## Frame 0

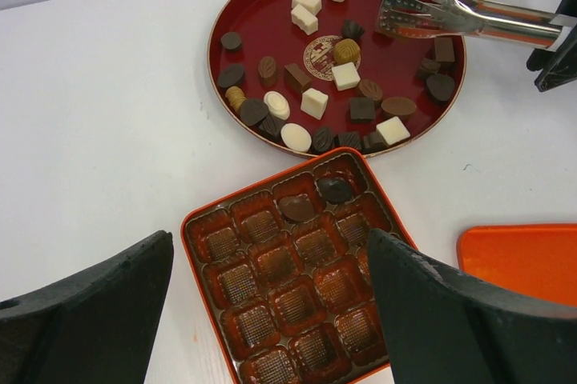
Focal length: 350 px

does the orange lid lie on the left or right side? right
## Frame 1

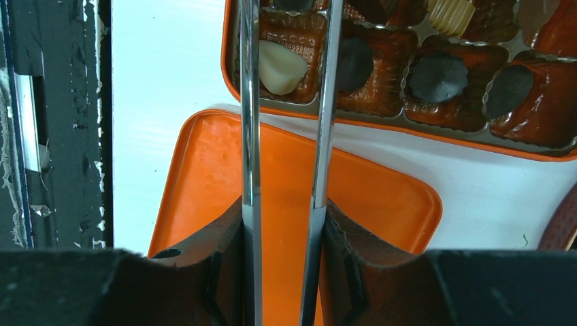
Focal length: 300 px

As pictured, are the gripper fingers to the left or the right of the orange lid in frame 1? left
